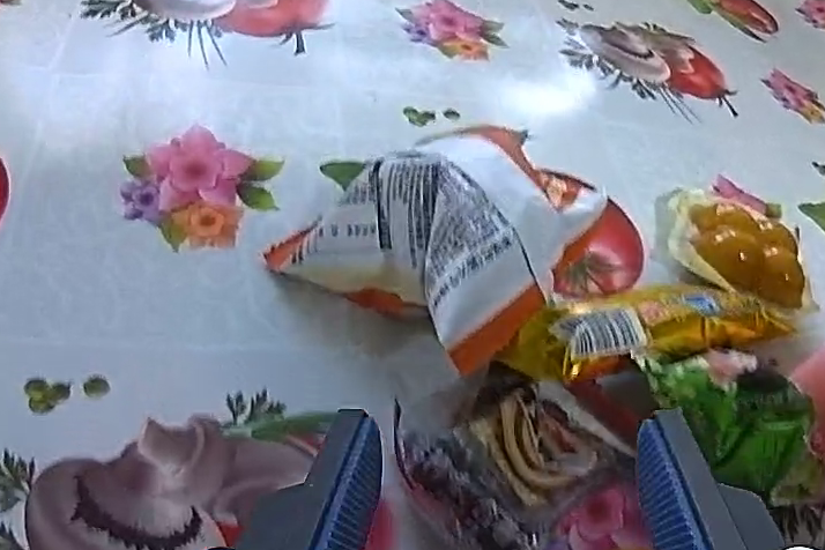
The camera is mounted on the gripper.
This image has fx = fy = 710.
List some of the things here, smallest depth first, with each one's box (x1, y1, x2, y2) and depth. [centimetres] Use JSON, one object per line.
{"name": "white orange snack bag", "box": [265, 128, 607, 374], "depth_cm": 18.5}
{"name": "green snack packet", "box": [638, 350, 813, 499], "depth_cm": 20.4}
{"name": "yellow snack packet", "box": [499, 284, 794, 381], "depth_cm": 20.4}

